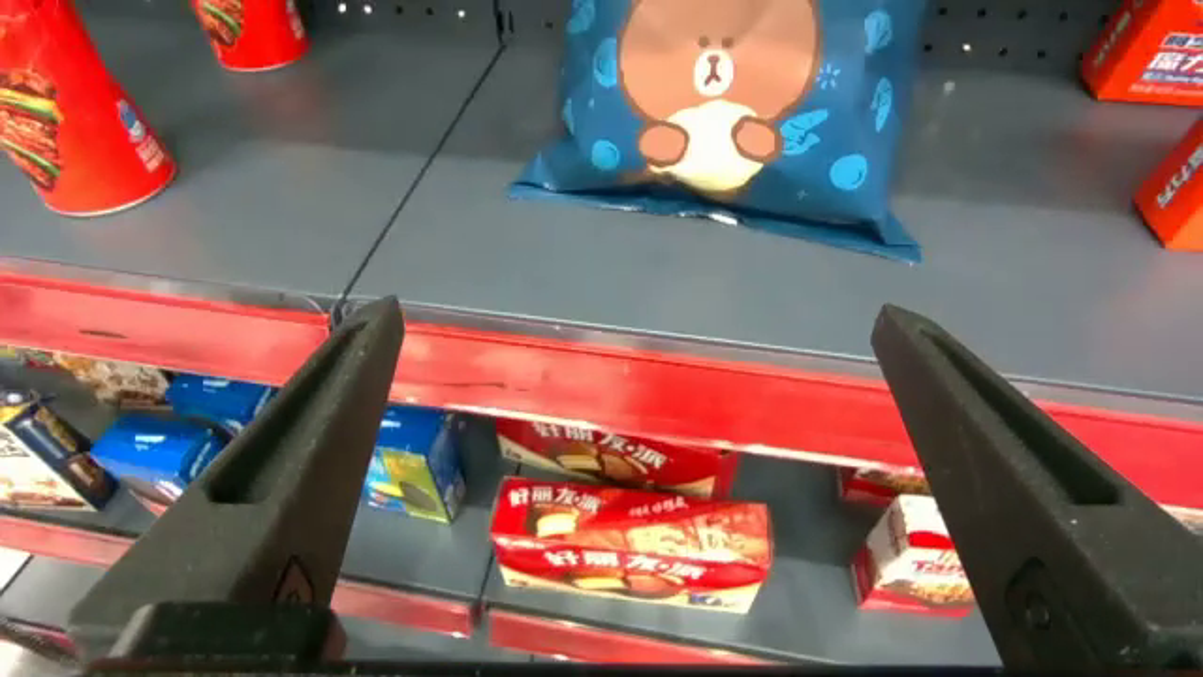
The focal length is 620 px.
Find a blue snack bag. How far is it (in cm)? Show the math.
Position in the image: (737, 96)
Opposite edges: (563, 125), (900, 130)
Size in the image = sqrt((900 - 563)^2 + (130 - 125)^2) = 337 px
Real size ≈ 15.7 cm
Depth = focal length * real size / size in the image = 620 * 15.7 / 337 = 28.9 cm
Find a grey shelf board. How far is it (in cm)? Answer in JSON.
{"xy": [803, 627], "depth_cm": 55.4}
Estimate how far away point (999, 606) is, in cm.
8.5
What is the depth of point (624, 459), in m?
0.608
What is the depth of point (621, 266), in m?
0.299
